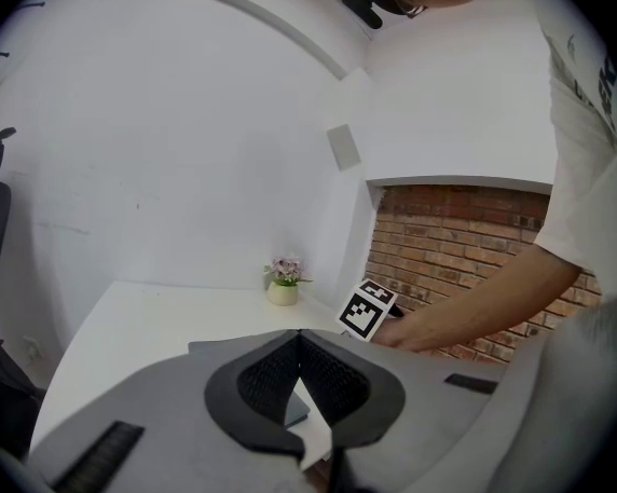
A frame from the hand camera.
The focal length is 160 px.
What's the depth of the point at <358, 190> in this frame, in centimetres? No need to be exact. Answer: 84 cm.
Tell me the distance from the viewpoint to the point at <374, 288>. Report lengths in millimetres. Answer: 257 mm.
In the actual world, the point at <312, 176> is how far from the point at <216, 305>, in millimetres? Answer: 735 mm.
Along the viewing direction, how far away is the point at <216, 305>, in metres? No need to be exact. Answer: 0.46 m.
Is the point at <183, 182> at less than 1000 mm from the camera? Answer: Yes.
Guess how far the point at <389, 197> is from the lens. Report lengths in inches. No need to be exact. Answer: 36 in.
